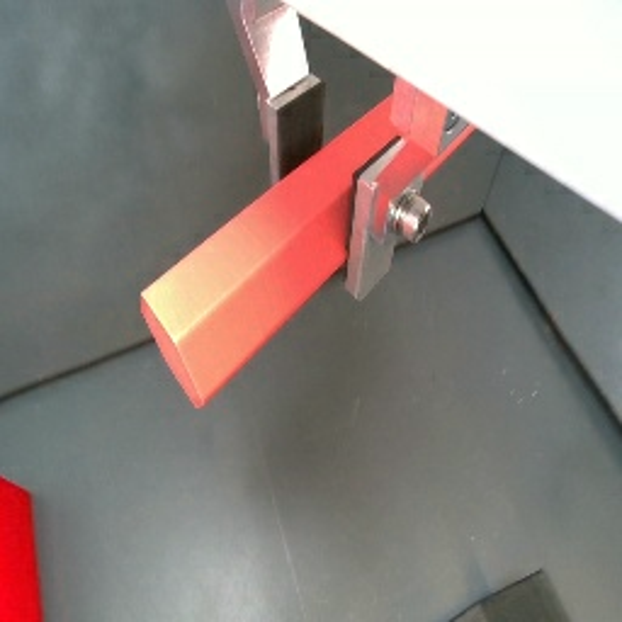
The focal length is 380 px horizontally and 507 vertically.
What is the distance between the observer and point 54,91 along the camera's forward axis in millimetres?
249

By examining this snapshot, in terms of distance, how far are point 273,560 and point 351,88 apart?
0.26m

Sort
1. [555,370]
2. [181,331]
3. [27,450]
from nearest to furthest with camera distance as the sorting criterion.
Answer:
[181,331], [27,450], [555,370]

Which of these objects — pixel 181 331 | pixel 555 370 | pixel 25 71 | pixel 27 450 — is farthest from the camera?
pixel 555 370

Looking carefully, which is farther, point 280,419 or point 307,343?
point 307,343

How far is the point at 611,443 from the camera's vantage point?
10.89 inches

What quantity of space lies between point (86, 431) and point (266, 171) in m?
0.20

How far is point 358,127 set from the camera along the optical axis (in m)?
0.16

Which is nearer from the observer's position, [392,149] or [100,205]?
[392,149]

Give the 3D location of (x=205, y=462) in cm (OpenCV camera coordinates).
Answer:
(-6.8, 7.8, 26.4)

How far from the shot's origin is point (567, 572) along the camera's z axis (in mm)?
241

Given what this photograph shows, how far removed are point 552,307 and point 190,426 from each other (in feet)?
0.97

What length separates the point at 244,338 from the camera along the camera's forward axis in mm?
127

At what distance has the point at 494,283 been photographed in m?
0.33

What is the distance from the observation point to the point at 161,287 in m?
0.12

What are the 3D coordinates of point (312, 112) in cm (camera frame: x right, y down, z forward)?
(0.3, -6.0, 15.2)

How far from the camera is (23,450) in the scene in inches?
10.42

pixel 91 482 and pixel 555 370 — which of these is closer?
pixel 91 482

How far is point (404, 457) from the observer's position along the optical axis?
0.882 feet

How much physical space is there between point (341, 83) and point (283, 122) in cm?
17.7

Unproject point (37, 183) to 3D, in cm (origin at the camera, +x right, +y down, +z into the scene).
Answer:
(-18.1, -6.6, 25.6)

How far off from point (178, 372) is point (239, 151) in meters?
0.19

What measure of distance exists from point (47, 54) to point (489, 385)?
1.168ft
